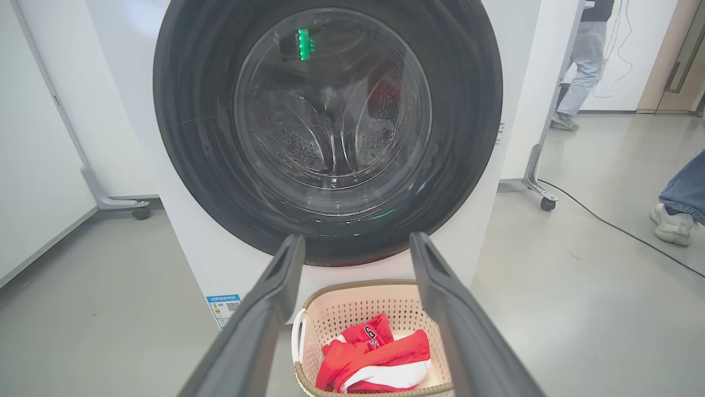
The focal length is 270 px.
### I need to know which is nearer the camera, point (94, 324) or point (448, 314).
Point (448, 314).

### What's the depth of point (449, 137) in this frame?
392mm.

### From where this photo was taken, how far away is point (340, 48)?
366mm.

### 1000mm — is point (381, 175) closer than that to the camera? Reply YES or NO.
YES.

### Estimate the distance between the camera and point (124, 151).
977mm.

### From this vantage point, how far off is point (202, 147)?
362mm.

### what's the real distance point (381, 175) to point (94, 324)
745mm.

